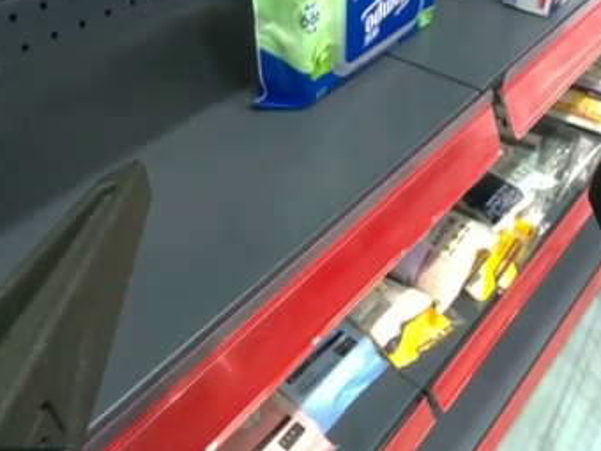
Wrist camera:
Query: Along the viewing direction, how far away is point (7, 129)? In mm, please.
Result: approximately 404 mm
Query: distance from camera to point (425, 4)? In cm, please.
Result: approximately 45.1 cm
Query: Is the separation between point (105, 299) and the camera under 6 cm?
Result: no
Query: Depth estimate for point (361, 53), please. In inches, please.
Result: approximately 15.9 in
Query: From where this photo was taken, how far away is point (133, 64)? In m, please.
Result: approximately 0.456 m
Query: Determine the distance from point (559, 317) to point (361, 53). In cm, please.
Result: approximately 95.9 cm
